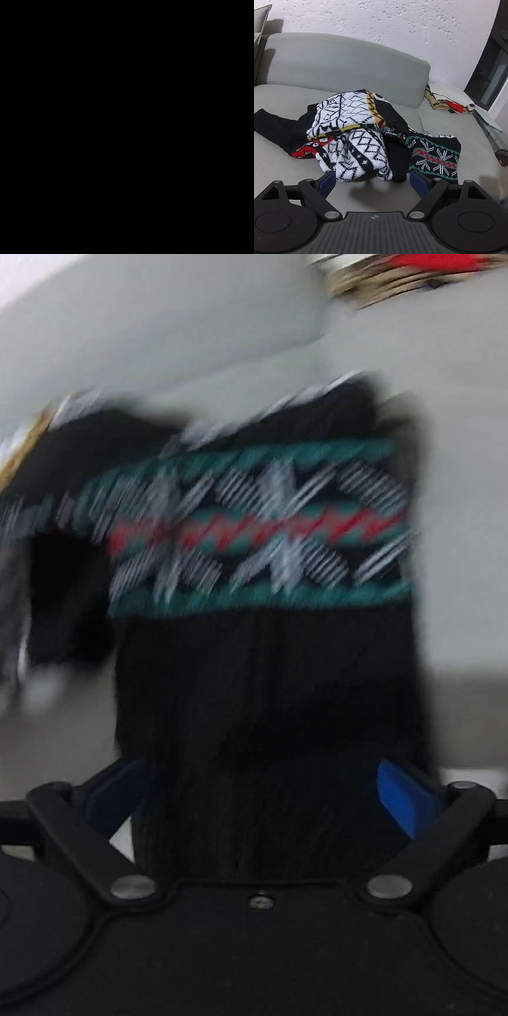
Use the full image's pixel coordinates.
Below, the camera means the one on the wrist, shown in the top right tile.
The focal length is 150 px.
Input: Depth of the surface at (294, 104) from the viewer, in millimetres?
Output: About 438 mm.
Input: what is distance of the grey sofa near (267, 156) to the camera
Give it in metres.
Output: About 0.254 m.
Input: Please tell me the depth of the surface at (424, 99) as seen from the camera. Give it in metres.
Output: About 0.702 m.
